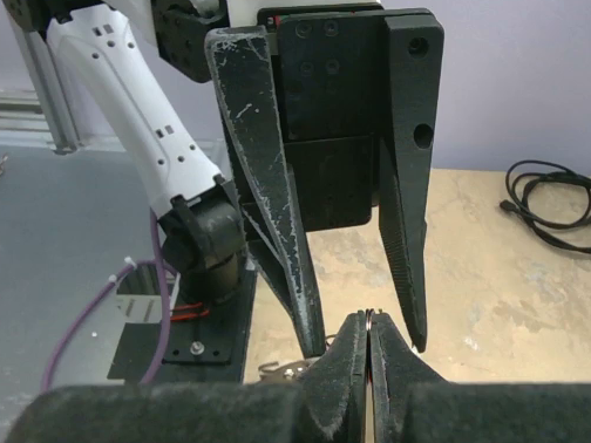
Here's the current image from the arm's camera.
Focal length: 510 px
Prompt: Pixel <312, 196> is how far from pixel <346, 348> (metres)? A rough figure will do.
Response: The distance is about 0.13 m.

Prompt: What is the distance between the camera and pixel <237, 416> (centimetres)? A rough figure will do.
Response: Close to 3 cm.

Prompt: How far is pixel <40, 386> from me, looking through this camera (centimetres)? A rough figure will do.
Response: It's about 53 cm away.

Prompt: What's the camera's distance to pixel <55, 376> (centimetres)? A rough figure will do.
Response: Estimated at 54 cm.

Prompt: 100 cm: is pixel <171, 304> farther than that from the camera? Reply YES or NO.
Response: NO

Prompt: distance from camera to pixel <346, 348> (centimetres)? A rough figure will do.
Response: The camera is 11 cm from pixel <346, 348>.

